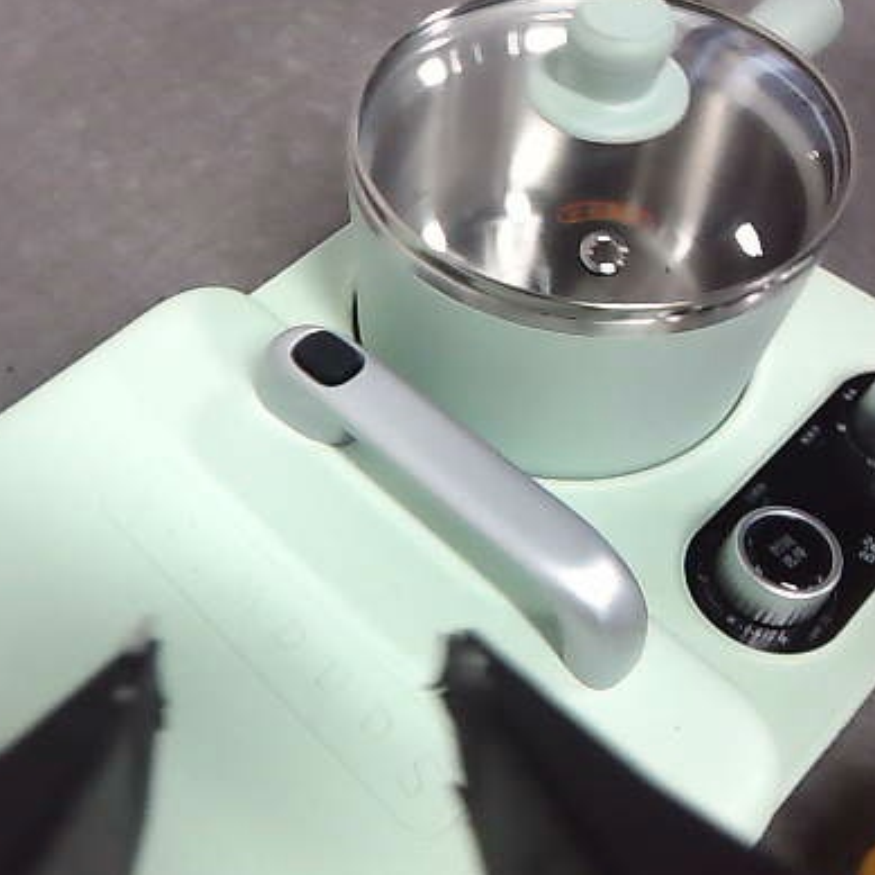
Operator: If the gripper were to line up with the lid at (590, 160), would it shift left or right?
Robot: right
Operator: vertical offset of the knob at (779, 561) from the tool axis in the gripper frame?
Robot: 8.1 centimetres down
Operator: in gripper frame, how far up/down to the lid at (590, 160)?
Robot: 3.4 centimetres up
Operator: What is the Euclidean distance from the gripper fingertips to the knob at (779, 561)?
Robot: 24.4 centimetres
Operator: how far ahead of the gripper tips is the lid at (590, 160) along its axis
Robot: 23.6 centimetres
